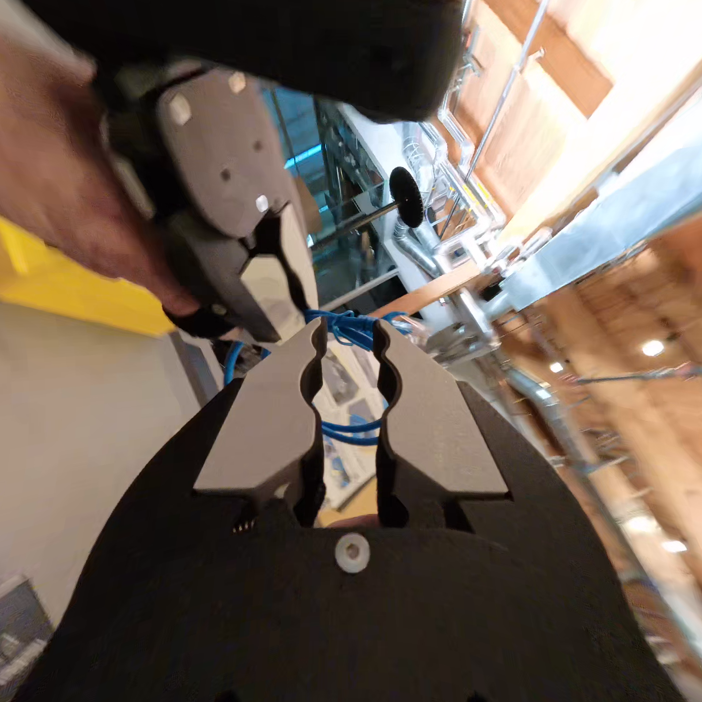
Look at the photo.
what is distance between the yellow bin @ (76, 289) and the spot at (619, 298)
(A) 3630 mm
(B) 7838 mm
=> (A) 3630 mm
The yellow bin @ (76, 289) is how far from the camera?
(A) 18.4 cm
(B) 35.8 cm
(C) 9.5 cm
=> (B) 35.8 cm
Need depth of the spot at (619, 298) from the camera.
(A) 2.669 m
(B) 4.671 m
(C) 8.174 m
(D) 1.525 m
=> (A) 2.669 m
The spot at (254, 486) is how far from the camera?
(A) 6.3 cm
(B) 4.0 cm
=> (A) 6.3 cm
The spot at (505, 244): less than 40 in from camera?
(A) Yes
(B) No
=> (B) No
